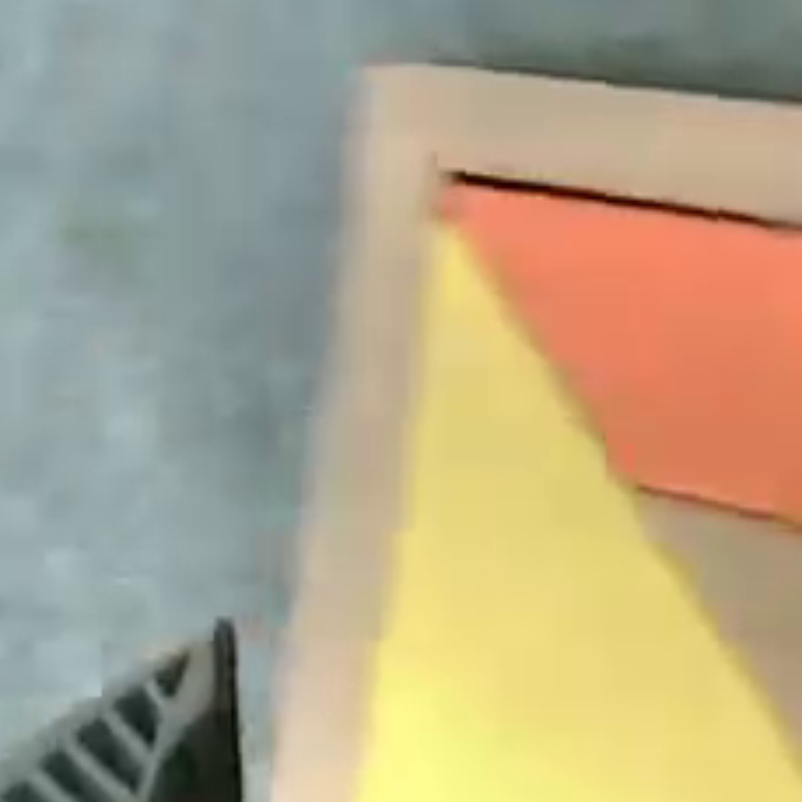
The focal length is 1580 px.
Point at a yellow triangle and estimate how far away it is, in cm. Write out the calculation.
Location: (579, 782)
Opposite edges: (373, 669), (781, 732)
Span in the image = √((781 - 373)² + (732 - 669)²) = 413 px
Real span ≈ 4.3 cm
Distance = focal length × real span / span in the image = 1580 × 4.3 / 413 = 16.5 cm
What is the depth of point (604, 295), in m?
0.153
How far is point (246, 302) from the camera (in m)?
0.171
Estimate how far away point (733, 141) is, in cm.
14.6
